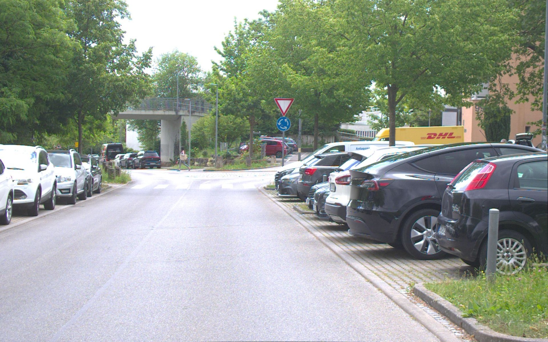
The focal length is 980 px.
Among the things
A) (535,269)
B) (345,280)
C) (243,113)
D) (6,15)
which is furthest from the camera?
(243,113)

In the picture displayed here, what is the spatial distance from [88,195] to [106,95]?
6.95 m

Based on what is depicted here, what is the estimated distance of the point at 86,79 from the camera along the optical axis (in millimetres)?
38452

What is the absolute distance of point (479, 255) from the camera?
36.7ft

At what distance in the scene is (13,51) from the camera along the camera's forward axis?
36.7m

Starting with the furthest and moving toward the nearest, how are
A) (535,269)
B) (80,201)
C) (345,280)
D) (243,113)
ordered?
(243,113)
(80,201)
(345,280)
(535,269)

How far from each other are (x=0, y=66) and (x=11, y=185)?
1722 cm

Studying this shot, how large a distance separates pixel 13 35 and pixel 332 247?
24.3 metres

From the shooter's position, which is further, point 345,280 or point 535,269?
point 345,280

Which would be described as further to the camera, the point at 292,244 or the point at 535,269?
the point at 292,244

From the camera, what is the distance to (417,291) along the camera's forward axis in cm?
1030

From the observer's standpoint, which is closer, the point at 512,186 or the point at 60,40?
the point at 512,186

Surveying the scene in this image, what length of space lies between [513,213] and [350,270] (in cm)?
261

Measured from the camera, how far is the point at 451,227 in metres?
11.6

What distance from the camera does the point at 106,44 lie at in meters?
39.5

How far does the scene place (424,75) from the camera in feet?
85.2

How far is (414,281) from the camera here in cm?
1148

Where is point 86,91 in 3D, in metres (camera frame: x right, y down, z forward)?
(-7.32, -2.99, 38.63)

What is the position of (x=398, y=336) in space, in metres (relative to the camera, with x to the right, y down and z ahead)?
(1.06, 1.41, 8.23)

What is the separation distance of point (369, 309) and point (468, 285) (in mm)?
1184

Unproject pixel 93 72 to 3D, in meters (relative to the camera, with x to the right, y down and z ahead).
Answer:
(-6.88, -3.64, 37.73)

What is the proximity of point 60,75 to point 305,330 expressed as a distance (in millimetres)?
30991

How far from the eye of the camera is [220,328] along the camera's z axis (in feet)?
28.2
